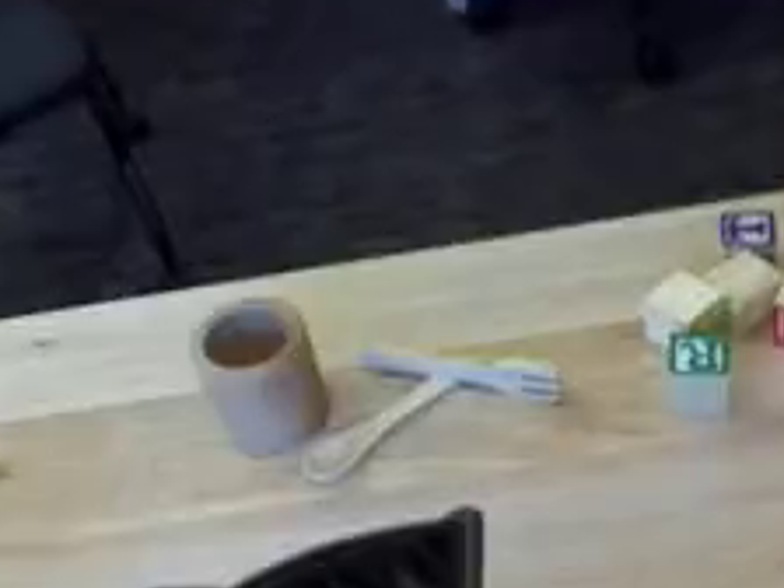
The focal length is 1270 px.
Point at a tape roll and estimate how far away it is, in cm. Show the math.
Pixel: (264, 390)
Edges: (238, 306), (282, 450)
Apparent size = √((282 - 238)² + (450 - 306)²) = 151 px
Actual size ≈ 7.7 cm
Distance = focal length · actual size / apparent size = 1270 · 7.7 / 151 = 64.8 cm
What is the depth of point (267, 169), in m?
2.400
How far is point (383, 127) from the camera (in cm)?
245.9
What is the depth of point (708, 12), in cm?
261.3
